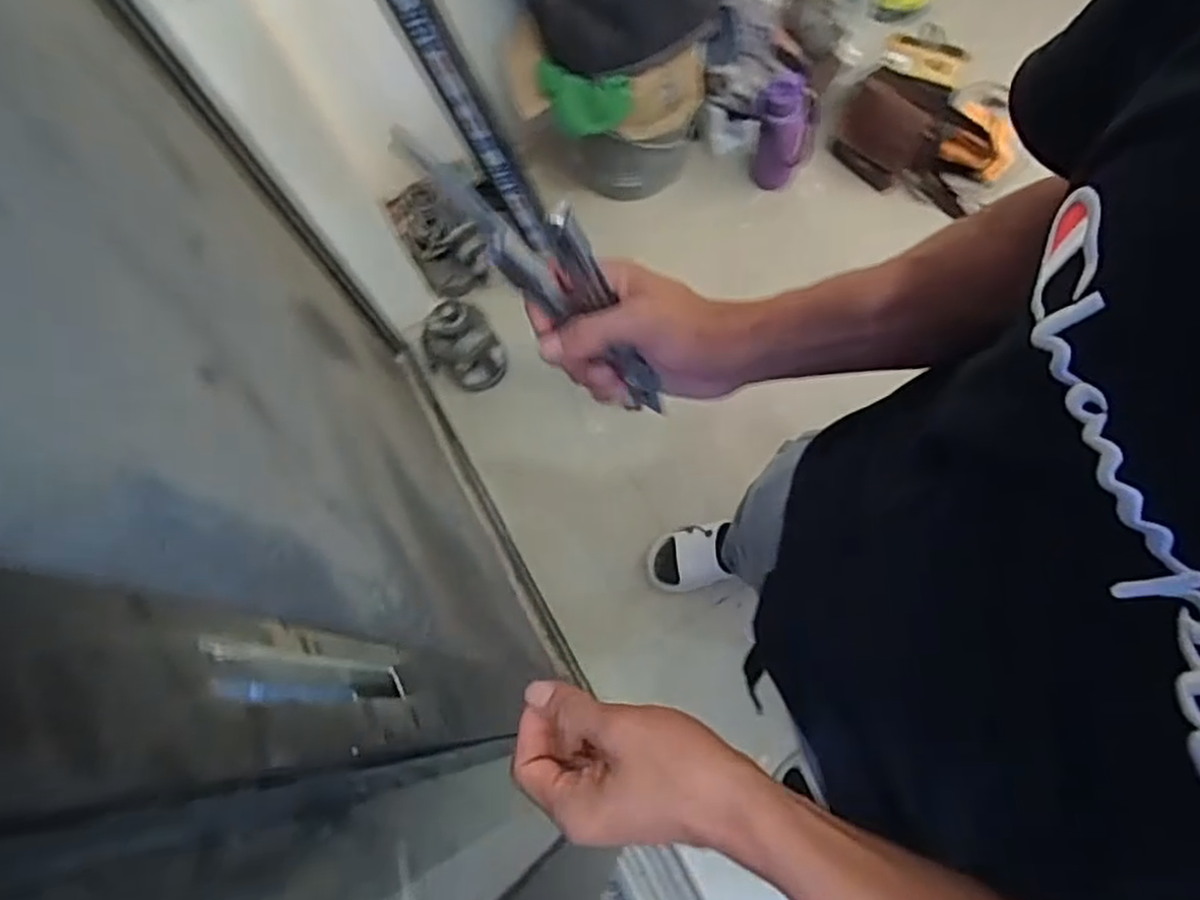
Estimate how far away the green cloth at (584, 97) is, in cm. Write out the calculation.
Opposite edges: (537, 86), (632, 86)
True span ≈ 16.7 cm
Span in pixels = 632 − 537 = 95 px
Focal length ≈ 740 px
Depth = focal length × true span / span in pixels = 740 × 16.7 / 95 = 130.1 cm
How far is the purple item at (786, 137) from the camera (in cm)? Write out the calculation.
Opposite edges: (788, 69), (776, 190)
True span ≈ 24.6 cm
Span in pixels = √((788 − 776)² + (190 − 69)²) = 122 px
Depth = focal length × true span / span in pixels = 740 × 24.6 / 122 = 149.2 cm
